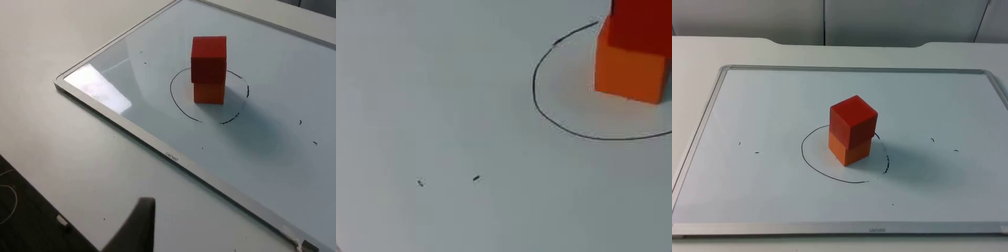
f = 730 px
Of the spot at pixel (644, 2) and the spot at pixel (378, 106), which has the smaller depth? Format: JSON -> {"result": "spot at pixel (644, 2)"}
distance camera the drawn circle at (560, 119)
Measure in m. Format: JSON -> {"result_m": 0.523}
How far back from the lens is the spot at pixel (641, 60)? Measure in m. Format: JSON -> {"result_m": 0.502}
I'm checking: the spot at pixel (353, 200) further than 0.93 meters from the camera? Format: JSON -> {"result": false}
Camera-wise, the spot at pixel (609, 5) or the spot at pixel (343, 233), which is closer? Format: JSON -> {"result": "spot at pixel (343, 233)"}
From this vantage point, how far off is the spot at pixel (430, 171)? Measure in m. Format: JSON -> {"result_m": 0.498}
